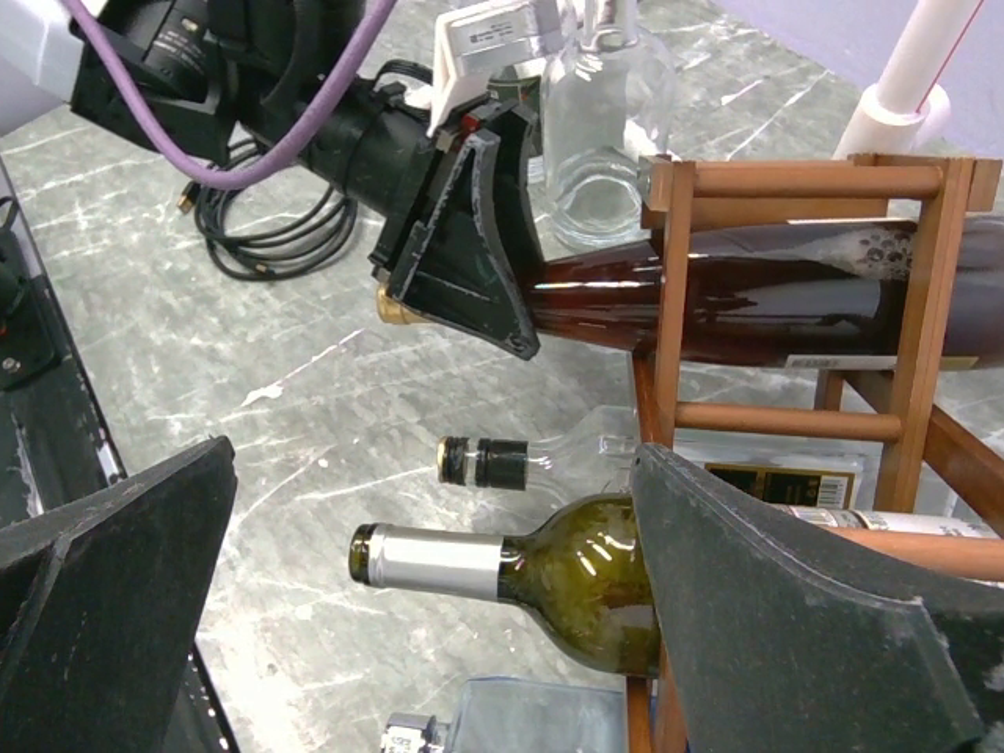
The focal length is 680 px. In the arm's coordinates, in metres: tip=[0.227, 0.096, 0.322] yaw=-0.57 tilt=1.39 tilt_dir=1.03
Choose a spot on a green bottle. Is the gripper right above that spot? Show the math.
Green bottle: pixel (565, 571)
Spot straight below the gripper: (500, 606)
Gap right in the image ≈ 0.028 m
Gap up in the image ≈ 0.010 m
Image right, in the arm's axes = (cos(yaw), sin(yaw)) = (cos(-0.57), sin(-0.57)) = (0.842, -0.540)
Image up, in the arm's axes = (-sin(yaw), cos(yaw)) = (0.540, 0.842)
Move = gap right * image right + gap up * image up = 0.028 * (0.842, -0.540) + 0.010 * (0.540, 0.842) = (0.029, -0.007) m
Goal = tip + move = (0.227, 0.096) + (0.029, -0.007) = (0.256, 0.089) m
Length of the move = sqrt(0.029^2 + (-0.007)^2) = 0.030 m
Lined up (within 0.02 m)? 0.030 >= 0.02, so no
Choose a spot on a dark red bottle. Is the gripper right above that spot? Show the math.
Dark red bottle: pixel (796, 286)
Spot straight below the gripper: (500, 606)
Gap right in the image ≈ 0.147 m
Gap up in the image ≈ 0.141 m
Image right, in the arm's axes = (cos(yaw), sin(yaw)) = (cos(-0.57), sin(-0.57)) = (0.842, -0.540)
Image up, in the arm's axes = (-sin(yaw), cos(yaw)) = (0.540, 0.842)
Move = gap right * image right + gap up * image up = 0.147 * (0.842, -0.540) + 0.141 * (0.540, 0.842) = (0.200, 0.039) m
Goal = tip + move = (0.227, 0.096) + (0.200, 0.039) = (0.427, 0.135) m
Length of the move = sqrt(0.200^2 + 0.039^2) = 0.204 m
Lined up (within 0.02 m)? 0.204 >= 0.02, so no
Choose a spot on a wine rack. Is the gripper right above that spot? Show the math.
Wine rack: pixel (708, 195)
Spot straight below the gripper: (500, 606)
Gap right in the image ≈ 0.099 m
Gap up in the image ≈ 0.151 m
Image right, in the arm's axes = (cos(yaw), sin(yaw)) = (cos(-0.57), sin(-0.57)) = (0.842, -0.540)
Image up, in the arm's axes = (-sin(yaw), cos(yaw)) = (0.540, 0.842)
Move = gap right * image right + gap up * image up = 0.099 * (0.842, -0.540) + 0.151 * (0.540, 0.842) = (0.165, 0.074) m
Goal = tip + move = (0.227, 0.096) + (0.165, 0.074) = (0.392, 0.170) m
Length of the move = sqrt(0.165^2 + 0.074^2) = 0.181 m
Lined up (within 0.02 m)? 0.181 >= 0.02, so no
